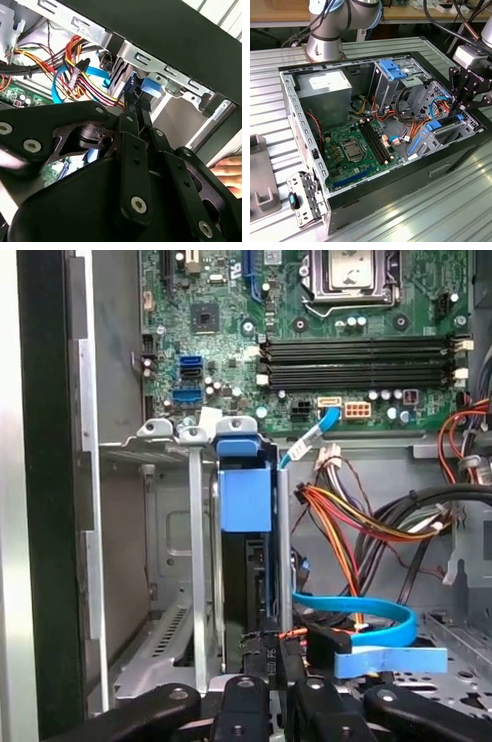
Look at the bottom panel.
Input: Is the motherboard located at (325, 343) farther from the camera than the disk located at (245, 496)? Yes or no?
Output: Yes
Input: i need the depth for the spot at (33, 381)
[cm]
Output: 15.6 cm
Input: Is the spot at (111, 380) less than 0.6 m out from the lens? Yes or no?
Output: Yes
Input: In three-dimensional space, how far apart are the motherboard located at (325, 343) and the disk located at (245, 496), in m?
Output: 0.185 m
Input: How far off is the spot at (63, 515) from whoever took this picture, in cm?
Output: 15.8 cm
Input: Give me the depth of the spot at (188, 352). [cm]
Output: 31.2 cm
